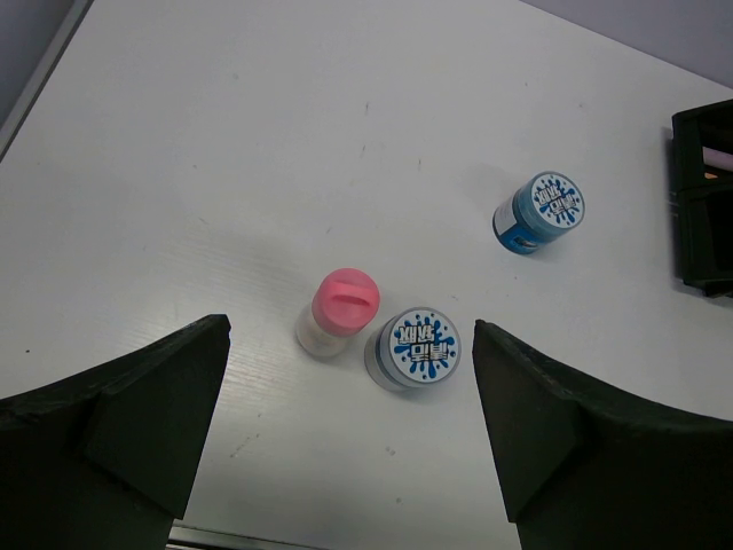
From where the picture was taken, the blue tub at pixel 415,348 is about 35.3 cm away.
Looking at the pink-capped bottle at pixel 336,311 and the point at 37,275, the one further back is the point at 37,275.
Between the point at 420,203 and the point at 347,353, the more distant from the lens is the point at 420,203.
In the depth comparison of the point at 443,282 and the point at 667,217, the closer one is the point at 443,282.
Relative to the camera, the point at 541,243 sits at a depth of 46.0 cm.
Between the blue tub at pixel 415,348 and the pink-capped bottle at pixel 336,311, the distance is 9.2 cm.
The distance from the camera to the point at 438,407 is 41.5 cm.
The straight-line distance between the point at 438,407 and the point at 347,353 is 9.8 cm.
